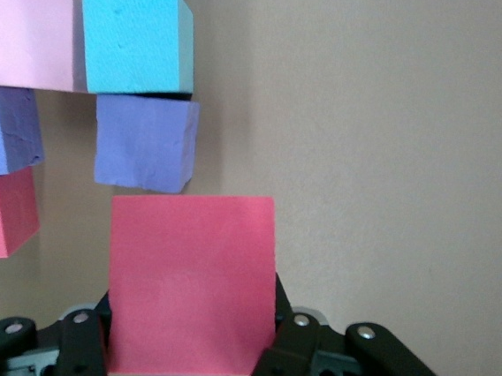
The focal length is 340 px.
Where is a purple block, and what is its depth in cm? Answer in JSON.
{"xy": [148, 142], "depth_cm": 22.2}
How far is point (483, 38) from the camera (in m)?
0.249
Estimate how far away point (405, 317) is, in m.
0.296
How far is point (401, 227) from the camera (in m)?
0.280
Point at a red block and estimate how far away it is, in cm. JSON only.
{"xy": [193, 280], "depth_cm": 11.9}
